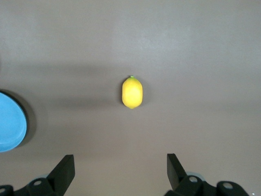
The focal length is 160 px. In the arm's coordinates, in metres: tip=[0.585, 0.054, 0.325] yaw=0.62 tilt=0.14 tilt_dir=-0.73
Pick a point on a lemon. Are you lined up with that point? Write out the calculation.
Lemon: at (132, 93)
Spot straight below the gripper: (123, 95)
Gap right in the picture ≈ 0.025 m
Gap up in the picture ≈ 0.008 m
Picture right, in the arm's axes = (cos(yaw), sin(yaw)) = (cos(0.62), sin(0.62)) = (0.814, 0.581)
Picture up, in the arm's axes = (-sin(yaw), cos(yaw)) = (-0.581, 0.814)
Move = gap right · picture right + gap up · picture up = 0.025 · (0.814, 0.581) + 0.008 · (-0.581, 0.814) = (0.016, 0.021) m
Target = tip + move = (0.585, 0.054) + (0.016, 0.021) = (0.601, 0.075) m
Length of the move = √(0.016² + 0.021²) = 0.026 m
Lined up (within 0.02 m)? 0.026 ≥ 0.02, so no
